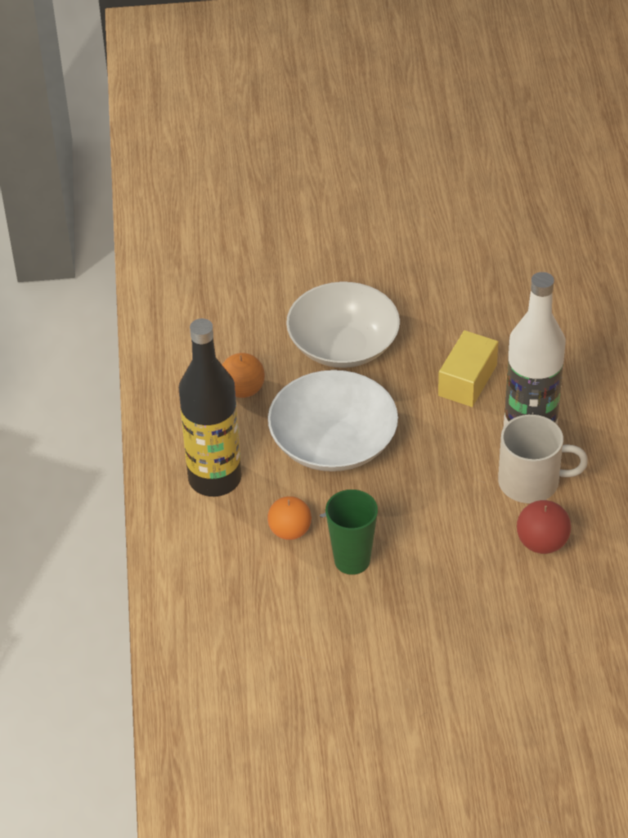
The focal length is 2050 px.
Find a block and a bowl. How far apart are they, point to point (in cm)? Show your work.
Block: pixel (468, 368), depth ≈ 294.9 cm
Bowl: pixel (333, 420), depth ≈ 295.5 cm
Offset in the image plane ≈ 20.8 cm
Depth offset = 295.5 − 294.9 = 0.6 cm
Distance = √(offset in the image plane² + depth offset²) = √(20.8² + 0.6²) = 20.8 cm
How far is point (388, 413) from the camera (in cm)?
291.8
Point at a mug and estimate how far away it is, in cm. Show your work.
Position in the image: (533, 458)
Edges: (502, 490), (561, 431)
Apparent size = √((561 − 502)² + (490 − 431)²) = 83 px
Actual size ≈ 11.8 cm
Depth = focal length × actual size / apparent size = 2050 × 11.8 / 83 = 291.4 cm
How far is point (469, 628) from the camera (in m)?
2.71
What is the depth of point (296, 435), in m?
2.93
